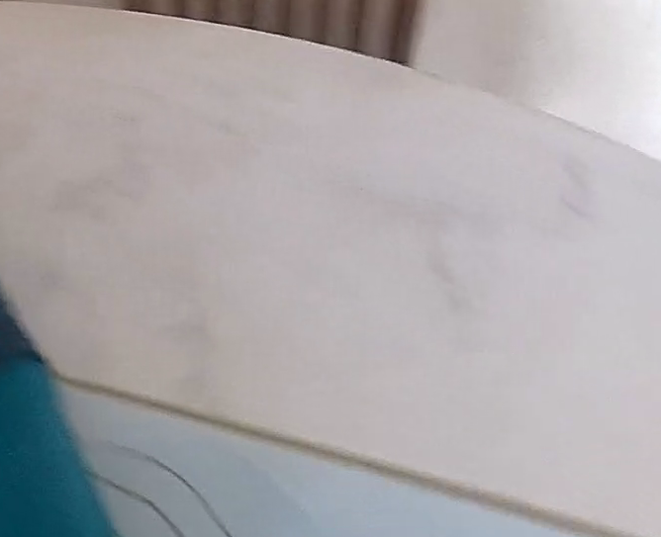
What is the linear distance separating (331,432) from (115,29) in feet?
1.010

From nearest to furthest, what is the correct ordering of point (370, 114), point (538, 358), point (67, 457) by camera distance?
point (67, 457)
point (538, 358)
point (370, 114)

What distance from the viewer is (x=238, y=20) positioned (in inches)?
41.96

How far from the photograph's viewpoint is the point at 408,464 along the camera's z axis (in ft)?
0.759

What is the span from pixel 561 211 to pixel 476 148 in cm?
5.4

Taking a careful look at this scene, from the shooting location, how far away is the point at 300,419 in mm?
237

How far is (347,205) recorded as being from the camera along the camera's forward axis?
32.1 centimetres

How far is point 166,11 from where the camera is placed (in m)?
1.052

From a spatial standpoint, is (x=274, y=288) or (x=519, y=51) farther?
(x=519, y=51)

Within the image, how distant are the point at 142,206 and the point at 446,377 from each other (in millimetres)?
143

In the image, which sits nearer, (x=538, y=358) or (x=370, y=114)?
(x=538, y=358)

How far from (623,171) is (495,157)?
0.079 metres

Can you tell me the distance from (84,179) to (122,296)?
77 millimetres

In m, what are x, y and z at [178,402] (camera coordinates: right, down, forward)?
(-0.050, 0.044, 0.235)

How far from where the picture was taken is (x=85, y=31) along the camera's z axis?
424 mm

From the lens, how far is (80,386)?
0.771 feet

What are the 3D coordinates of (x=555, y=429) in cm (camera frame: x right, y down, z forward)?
(8.2, 5.3, 25.1)

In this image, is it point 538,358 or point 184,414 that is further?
point 538,358

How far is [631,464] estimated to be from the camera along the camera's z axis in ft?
0.804

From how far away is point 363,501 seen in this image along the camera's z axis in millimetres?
218

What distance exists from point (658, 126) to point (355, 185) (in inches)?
35.16

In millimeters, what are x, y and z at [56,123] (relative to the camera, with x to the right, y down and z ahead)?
(-131, -77, 347)

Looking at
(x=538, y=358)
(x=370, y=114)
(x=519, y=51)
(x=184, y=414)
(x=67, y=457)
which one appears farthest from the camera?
(x=519, y=51)
